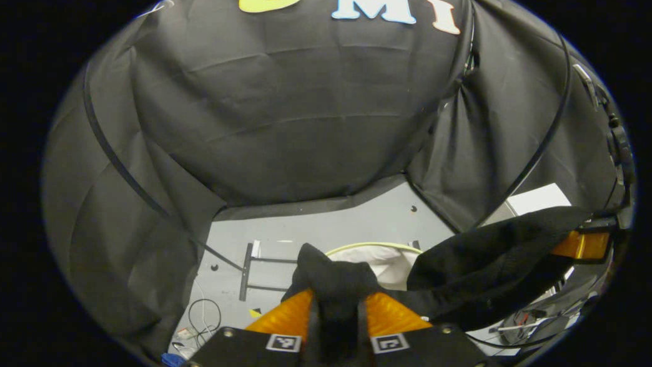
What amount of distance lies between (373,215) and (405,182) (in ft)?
1.256

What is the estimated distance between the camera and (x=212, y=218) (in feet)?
3.555

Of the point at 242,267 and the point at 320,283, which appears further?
the point at 242,267

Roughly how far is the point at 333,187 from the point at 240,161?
52.7cm

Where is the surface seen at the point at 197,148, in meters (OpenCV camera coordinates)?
(-0.588, -0.186, 0.759)

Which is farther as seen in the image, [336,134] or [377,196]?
[377,196]

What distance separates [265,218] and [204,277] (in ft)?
1.753

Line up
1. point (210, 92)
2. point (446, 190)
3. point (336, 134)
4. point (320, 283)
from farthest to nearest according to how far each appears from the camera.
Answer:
point (446, 190) → point (336, 134) → point (210, 92) → point (320, 283)

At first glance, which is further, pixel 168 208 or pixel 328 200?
pixel 328 200

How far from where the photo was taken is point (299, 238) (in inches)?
39.80

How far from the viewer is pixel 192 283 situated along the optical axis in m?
0.753

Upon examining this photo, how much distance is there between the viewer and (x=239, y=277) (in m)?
0.806

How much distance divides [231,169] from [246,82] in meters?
0.473

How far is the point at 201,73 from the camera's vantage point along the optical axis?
1.759ft

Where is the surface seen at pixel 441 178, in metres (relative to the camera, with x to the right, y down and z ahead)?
(0.712, -0.038, 1.083)

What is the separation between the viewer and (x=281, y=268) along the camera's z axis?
2.845 ft

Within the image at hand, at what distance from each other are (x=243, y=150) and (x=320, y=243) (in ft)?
2.097

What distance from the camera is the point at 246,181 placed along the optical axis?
966 mm

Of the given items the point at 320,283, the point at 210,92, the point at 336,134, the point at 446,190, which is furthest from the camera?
the point at 446,190

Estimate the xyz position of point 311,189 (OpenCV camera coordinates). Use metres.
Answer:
(-0.078, 0.037, 1.094)

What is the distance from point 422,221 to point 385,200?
280mm

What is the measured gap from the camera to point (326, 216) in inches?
43.74

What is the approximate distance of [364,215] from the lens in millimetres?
1117
